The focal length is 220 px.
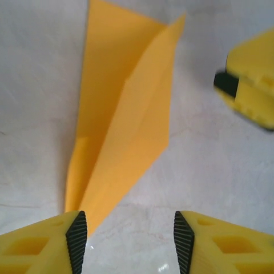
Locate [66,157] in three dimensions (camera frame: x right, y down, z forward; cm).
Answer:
(-4.8, 1.4, 15.0)

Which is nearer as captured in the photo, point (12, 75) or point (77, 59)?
point (12, 75)

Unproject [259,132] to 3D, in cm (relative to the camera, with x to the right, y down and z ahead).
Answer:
(19.1, -0.7, 35.6)

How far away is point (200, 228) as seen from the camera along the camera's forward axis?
0.073 meters

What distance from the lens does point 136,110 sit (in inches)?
7.27

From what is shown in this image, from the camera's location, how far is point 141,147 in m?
0.194

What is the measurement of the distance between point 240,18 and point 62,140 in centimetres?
28.8

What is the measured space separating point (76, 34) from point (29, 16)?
0.099 feet

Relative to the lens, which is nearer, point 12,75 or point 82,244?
point 82,244

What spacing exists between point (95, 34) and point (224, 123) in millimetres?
197

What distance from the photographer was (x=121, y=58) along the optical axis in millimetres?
176

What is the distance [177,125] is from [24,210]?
152 mm

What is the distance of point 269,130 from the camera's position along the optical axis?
200 millimetres

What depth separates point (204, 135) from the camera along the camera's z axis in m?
0.257

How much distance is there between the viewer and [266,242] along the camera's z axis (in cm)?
6.5

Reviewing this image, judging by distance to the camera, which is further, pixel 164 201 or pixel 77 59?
pixel 164 201

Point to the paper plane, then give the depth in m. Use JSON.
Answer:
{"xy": [126, 126], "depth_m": 0.178}

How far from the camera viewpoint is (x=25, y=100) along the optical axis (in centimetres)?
13.1
